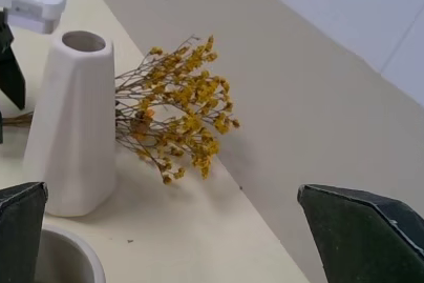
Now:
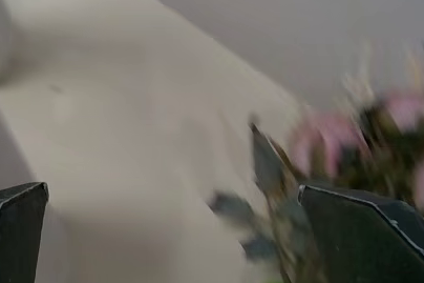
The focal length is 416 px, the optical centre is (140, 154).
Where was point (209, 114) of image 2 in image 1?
out of view
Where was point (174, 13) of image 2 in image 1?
[248, 198]
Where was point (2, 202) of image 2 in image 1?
on the gripper
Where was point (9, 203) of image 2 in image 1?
on the gripper
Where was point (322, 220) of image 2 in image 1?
on the gripper
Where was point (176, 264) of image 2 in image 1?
out of view
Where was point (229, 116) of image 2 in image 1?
out of view
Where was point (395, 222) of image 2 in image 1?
on the gripper
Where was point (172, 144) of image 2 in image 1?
out of view
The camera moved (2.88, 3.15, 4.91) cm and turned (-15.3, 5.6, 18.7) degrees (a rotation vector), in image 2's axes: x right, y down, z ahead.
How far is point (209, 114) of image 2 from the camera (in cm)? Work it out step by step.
Match in image 1: out of view, so can't triangulate
Depth ≈ 31.4 cm
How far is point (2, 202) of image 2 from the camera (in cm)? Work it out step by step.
Match in image 1: it moves with the camera, so can't triangulate
Depth ≈ 7.9 cm
